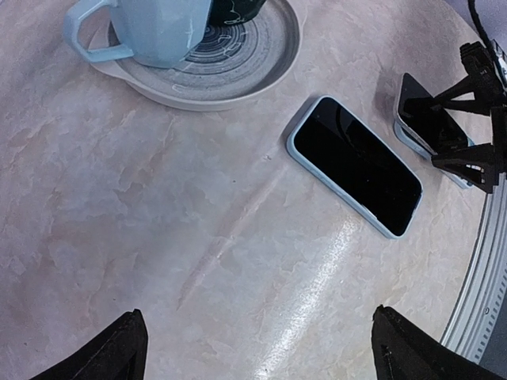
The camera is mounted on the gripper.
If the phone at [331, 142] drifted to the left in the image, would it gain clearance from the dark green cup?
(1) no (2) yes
1
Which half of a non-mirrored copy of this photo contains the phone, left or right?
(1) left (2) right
2
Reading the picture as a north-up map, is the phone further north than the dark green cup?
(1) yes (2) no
2
